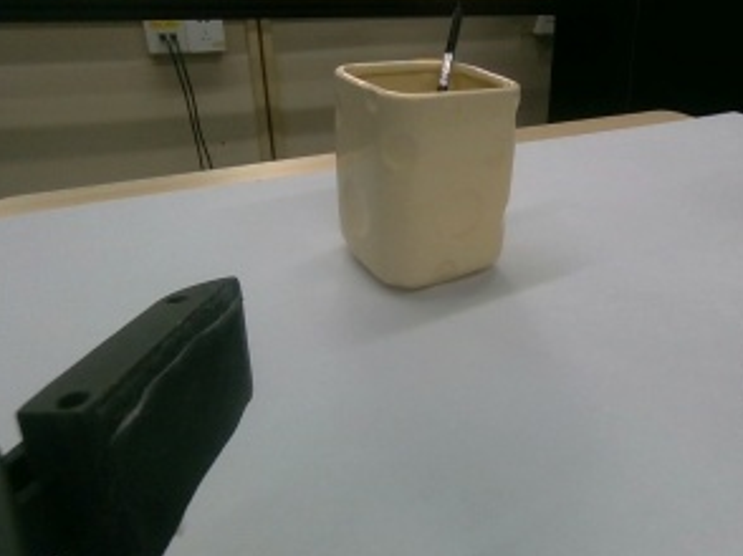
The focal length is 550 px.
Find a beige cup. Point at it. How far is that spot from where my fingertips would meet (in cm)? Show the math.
Where the fingertips would meet: pixel (492, 299), depth ≈ 11.4 cm
Beige cup: pixel (423, 140), depth ≈ 25.8 cm
Forward = object depth - fingertip depth = 25.8 - 11.4 = 14.4 cm
Right of the fingertips ≈ -2.0 cm
Down from the fingertips ≈ -6.5 cm
Total distance = √(forward² + right² + down²) = √(14.4² + (-2.0)² + (-6.5)²) = 15.9 cm
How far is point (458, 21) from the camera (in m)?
0.328
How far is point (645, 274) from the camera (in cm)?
34.0
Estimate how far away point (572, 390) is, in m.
0.245
